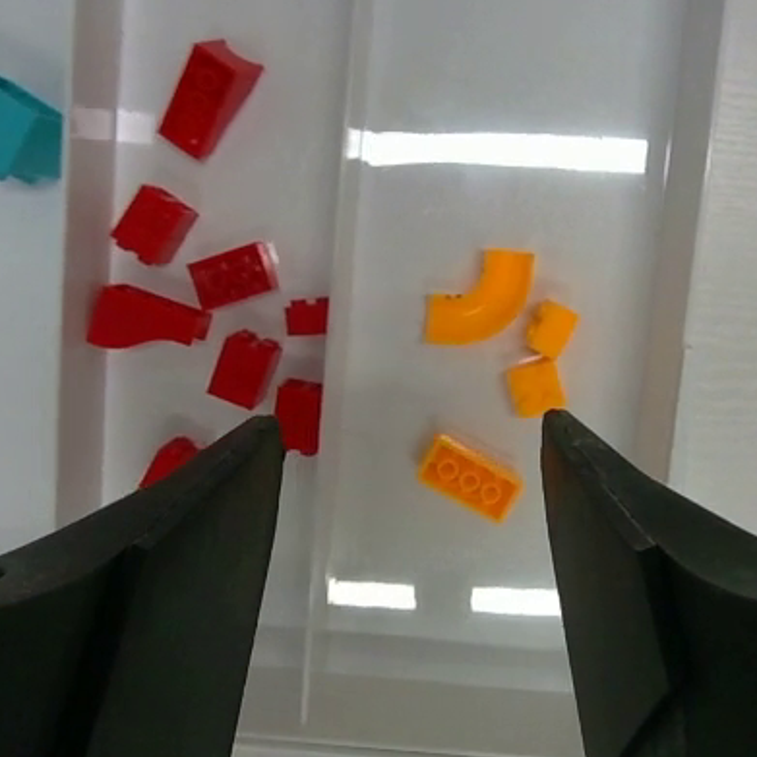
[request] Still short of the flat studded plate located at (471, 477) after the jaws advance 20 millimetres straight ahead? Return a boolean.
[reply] True
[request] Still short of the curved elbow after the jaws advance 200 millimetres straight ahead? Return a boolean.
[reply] False
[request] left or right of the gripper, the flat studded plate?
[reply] Right
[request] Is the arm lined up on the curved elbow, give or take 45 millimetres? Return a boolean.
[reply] False
